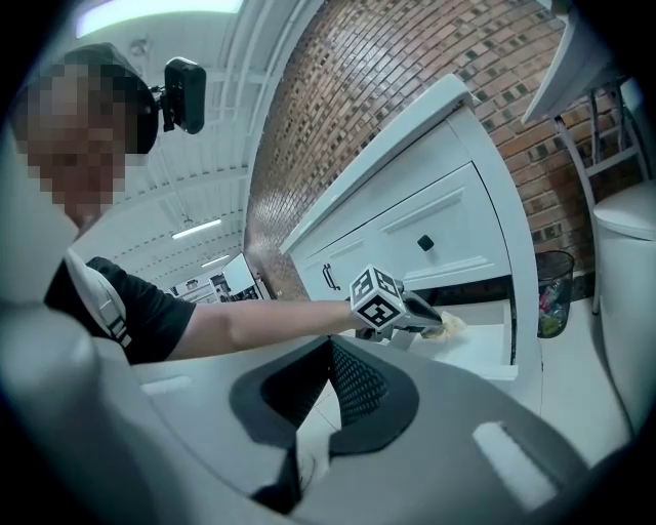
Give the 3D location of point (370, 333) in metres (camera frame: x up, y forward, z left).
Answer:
(-0.161, 0.314, -0.090)

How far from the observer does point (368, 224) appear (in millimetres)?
415

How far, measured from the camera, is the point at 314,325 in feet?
0.894

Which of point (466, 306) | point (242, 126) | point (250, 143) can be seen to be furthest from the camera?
point (250, 143)

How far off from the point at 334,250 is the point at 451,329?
0.438m

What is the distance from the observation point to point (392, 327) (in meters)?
0.261

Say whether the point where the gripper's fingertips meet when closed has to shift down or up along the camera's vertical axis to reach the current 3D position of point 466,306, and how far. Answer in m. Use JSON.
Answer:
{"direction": "down", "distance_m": 0.060}

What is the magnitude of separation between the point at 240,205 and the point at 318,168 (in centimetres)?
303.8

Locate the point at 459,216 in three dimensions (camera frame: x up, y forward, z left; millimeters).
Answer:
(83, 238, -248)

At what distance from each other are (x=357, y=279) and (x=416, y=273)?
176 millimetres

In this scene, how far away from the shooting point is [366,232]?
17.00 inches

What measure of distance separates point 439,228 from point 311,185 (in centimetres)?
117.7

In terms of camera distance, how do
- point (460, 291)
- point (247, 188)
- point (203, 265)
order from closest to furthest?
point (460, 291)
point (247, 188)
point (203, 265)

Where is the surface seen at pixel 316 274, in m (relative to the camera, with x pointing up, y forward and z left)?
(-0.069, 0.762, 0.066)

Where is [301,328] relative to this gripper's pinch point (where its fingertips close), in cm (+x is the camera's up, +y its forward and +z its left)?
(-7.2, 16.0, 4.3)

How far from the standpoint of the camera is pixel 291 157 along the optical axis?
4.271 ft

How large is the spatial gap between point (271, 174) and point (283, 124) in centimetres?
67.2

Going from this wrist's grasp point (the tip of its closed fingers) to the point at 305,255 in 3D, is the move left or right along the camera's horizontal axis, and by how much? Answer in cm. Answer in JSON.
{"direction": "left", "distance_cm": 11.3}

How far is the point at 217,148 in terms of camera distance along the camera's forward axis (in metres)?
1.718

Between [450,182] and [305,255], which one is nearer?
[450,182]

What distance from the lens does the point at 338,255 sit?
22.48 inches

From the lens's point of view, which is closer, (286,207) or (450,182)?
(450,182)

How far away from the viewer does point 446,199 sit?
24.5 cm

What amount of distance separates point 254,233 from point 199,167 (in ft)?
5.923

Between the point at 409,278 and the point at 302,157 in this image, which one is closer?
the point at 409,278

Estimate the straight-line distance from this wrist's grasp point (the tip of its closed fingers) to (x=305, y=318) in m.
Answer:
0.180

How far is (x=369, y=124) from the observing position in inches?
26.07
